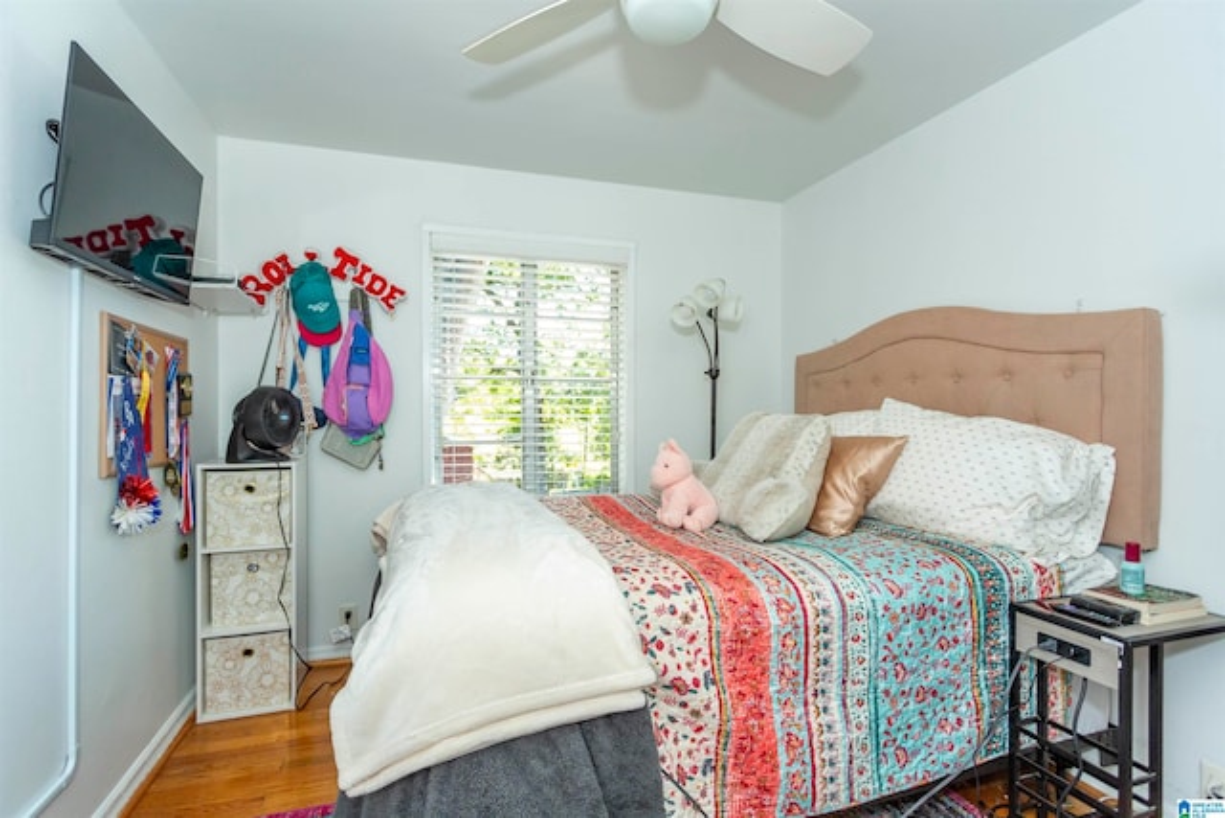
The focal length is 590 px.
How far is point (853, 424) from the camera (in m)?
2.361
